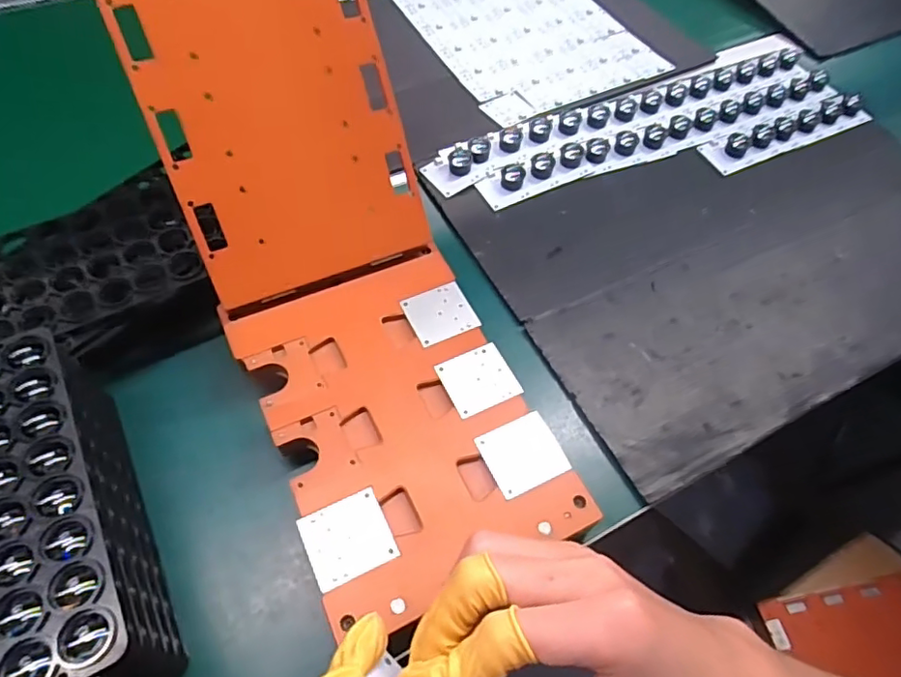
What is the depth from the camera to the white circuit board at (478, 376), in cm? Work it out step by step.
Edges: (447, 394), (509, 366)
Real size across the view ≈ 4.7 cm
Size in pixels = √((509 - 447)² + (394 - 366)²) = 68 px
Focal length ≈ 580 px
Distance from the camera = focal length · real size / size in pixels = 580 · 4.7 / 68 = 40.1 cm
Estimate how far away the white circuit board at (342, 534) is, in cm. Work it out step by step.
Edges: (307, 558), (387, 521)
Real size across the view ≈ 5.1 cm
Size in pixels = √((387 - 307)² + (558 - 521)²) = 88 px
Distance from the camera = focal length · real size / size in pixels = 580 · 5.1 / 88 = 33.6 cm
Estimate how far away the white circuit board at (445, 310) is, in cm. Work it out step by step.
Edges: (410, 325), (469, 302)
Real size across the view ≈ 4.6 cm
Size in pixels = √((469 - 410)² + (325 - 302)²) = 63 px
Distance from the camera = focal length · real size / size in pixels = 580 · 4.6 / 63 = 42.3 cm
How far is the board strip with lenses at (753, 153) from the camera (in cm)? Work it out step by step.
Edges: (708, 162), (861, 103)
Real size across the view ≈ 16.9 cm
Size in pixels = √((861 - 708)² + (162 - 103)²) = 164 px
Distance from the camera = focal length · real size / size in pixels = 580 · 16.9 / 164 = 59.8 cm
